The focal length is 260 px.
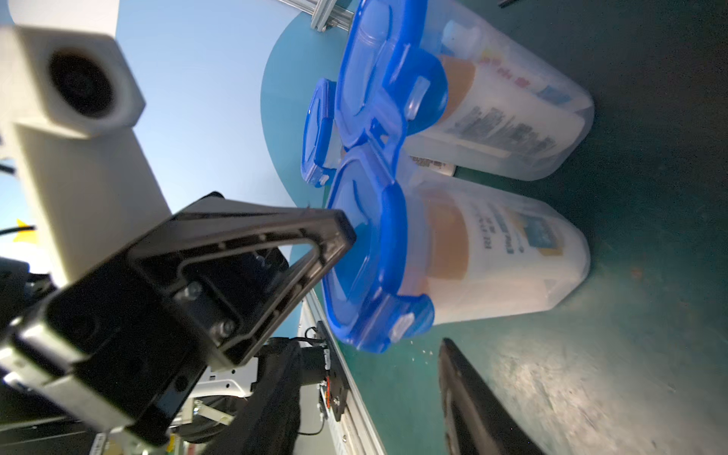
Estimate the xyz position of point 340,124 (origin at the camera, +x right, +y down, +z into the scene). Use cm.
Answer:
(-1.4, -4.7, 14.6)

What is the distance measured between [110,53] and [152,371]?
0.115 m

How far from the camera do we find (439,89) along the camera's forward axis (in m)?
0.104

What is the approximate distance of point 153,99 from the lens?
60.1cm

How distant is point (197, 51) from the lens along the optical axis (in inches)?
24.28

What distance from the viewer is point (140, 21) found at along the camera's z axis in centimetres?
57.0

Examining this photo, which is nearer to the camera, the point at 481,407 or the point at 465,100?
the point at 481,407

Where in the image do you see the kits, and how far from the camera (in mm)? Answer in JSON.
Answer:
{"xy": [491, 245], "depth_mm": 119}

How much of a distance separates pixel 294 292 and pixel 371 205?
4.9 cm

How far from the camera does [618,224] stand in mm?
145

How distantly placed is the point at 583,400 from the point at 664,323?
0.060 metres

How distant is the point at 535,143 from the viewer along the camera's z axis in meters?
0.154

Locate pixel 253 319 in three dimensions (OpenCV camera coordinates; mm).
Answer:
(-49, 43, 111)

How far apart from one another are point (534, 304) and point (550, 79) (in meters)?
0.115

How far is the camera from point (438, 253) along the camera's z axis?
106 millimetres

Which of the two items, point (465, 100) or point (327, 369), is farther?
point (327, 369)

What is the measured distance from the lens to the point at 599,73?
0.160 metres

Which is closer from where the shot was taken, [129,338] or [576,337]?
[129,338]
